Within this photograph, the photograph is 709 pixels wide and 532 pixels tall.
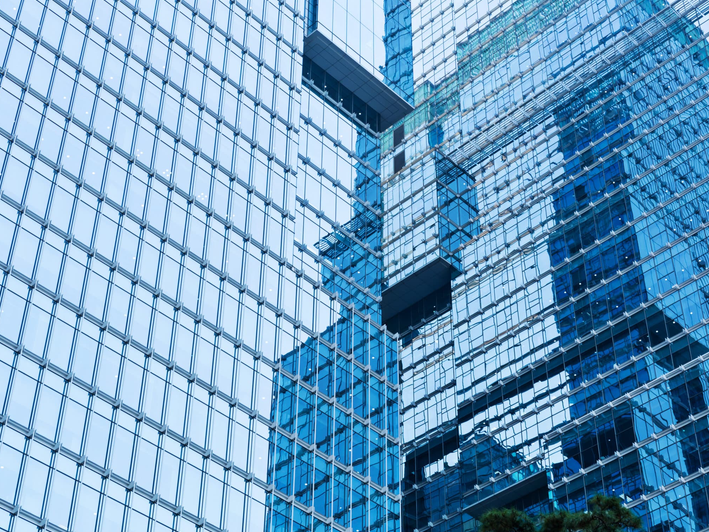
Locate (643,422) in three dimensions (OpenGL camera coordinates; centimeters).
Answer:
(1488, -804, -6640)

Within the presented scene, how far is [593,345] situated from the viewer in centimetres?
7225

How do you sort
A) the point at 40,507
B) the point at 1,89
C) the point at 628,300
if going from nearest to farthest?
the point at 40,507 < the point at 1,89 < the point at 628,300

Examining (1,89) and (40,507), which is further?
(1,89)

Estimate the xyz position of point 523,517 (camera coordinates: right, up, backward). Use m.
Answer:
(4.16, -6.19, -31.89)

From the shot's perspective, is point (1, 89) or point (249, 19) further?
point (249, 19)

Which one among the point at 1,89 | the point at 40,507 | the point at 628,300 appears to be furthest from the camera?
the point at 628,300

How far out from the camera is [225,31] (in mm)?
71088

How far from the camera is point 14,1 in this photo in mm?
61064

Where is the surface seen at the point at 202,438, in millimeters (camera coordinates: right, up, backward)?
(-6358, -7221, -54134)

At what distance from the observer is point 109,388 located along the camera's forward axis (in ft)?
171

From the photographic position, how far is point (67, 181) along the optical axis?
56765 mm

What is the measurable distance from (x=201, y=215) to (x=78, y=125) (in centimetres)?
717

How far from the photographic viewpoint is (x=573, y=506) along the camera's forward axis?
68.0 m

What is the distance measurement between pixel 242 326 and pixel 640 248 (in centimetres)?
2523

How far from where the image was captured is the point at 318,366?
61966 mm

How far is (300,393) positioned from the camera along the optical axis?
2359 inches

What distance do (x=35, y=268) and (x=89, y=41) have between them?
1548 centimetres

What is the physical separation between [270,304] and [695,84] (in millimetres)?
31645

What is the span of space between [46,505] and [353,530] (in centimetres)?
1573

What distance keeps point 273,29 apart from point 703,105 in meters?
25.7

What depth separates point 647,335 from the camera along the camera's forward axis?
69.3m

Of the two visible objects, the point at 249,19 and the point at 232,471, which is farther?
the point at 249,19
